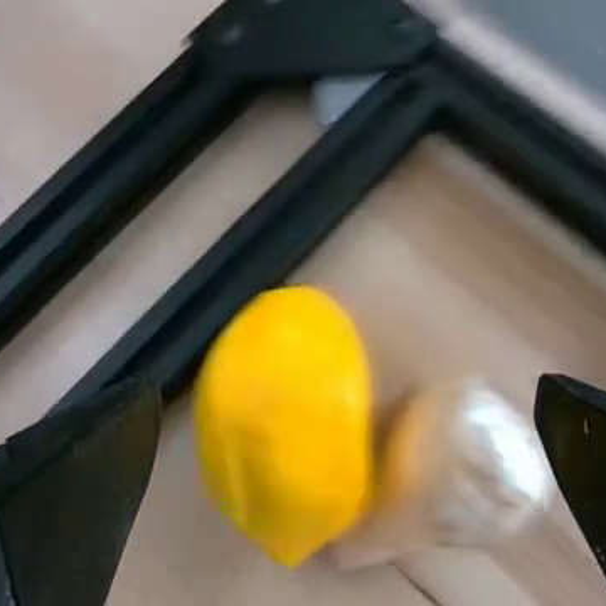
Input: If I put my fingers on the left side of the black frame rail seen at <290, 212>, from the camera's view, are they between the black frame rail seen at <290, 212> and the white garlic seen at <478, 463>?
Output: no
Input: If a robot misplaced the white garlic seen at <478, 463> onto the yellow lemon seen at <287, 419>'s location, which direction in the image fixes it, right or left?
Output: right
